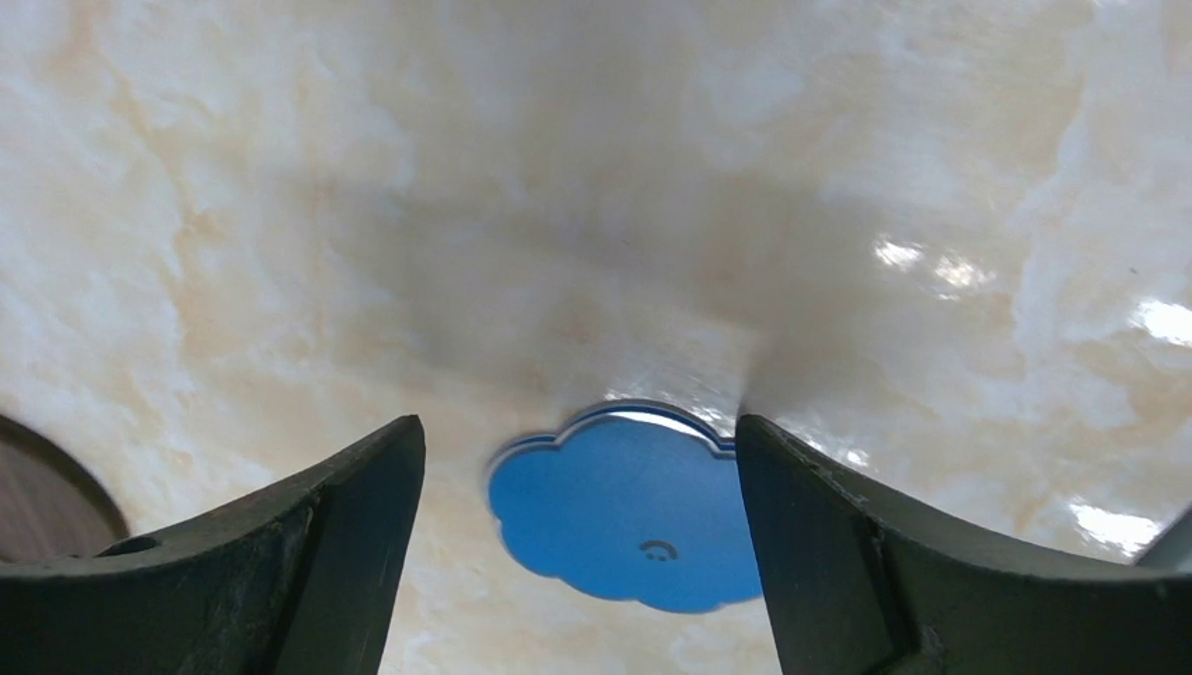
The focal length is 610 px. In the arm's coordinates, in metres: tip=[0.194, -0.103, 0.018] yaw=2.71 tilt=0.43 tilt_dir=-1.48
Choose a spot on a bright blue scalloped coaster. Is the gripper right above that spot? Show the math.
Bright blue scalloped coaster: pixel (614, 491)
Where the gripper would land: (588, 404)
Gap right in the image ≈ 0.008 m
Gap up in the image ≈ -0.027 m
Image right, in the arm's axes = (cos(yaw), sin(yaw)) = (cos(2.71), sin(2.71)) = (-0.908, 0.418)
Image up, in the arm's axes = (-sin(yaw), cos(yaw)) = (-0.418, -0.908)
Move = gap right * image right + gap up * image up = 0.008 * (-0.908, 0.418) + (-0.027) * (-0.418, -0.908) = (0.004, 0.028) m
Goal = tip + move = (0.194, -0.103) + (0.004, 0.028) = (0.198, -0.075) m
Length of the move = sqrt(0.004^2 + 0.028^2) = 0.028 m
Lined up (within 0.02 m)? 0.028 >= 0.02, so no
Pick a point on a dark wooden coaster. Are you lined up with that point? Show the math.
Dark wooden coaster: pixel (59, 513)
Where the gripper would land: (588, 404)
Gap right in the image ≈ -0.198 m
Gap up in the image ≈ -0.076 m
Image right, in the arm's axes = (cos(yaw), sin(yaw)) = (cos(2.71), sin(2.71)) = (-0.908, 0.418)
Image up, in the arm's axes = (-sin(yaw), cos(yaw)) = (-0.418, -0.908)
Move = gap right * image right + gap up * image up = -0.198 * (-0.908, 0.418) + (-0.076) * (-0.418, -0.908) = (0.212, -0.014) m
Goal = tip + move = (0.194, -0.103) + (0.212, -0.014) = (0.406, -0.117) m
Length of the move = sqrt(0.212^2 + (-0.014)^2) = 0.212 m
Lined up (within 0.02 m)? 0.212 >= 0.02, so no
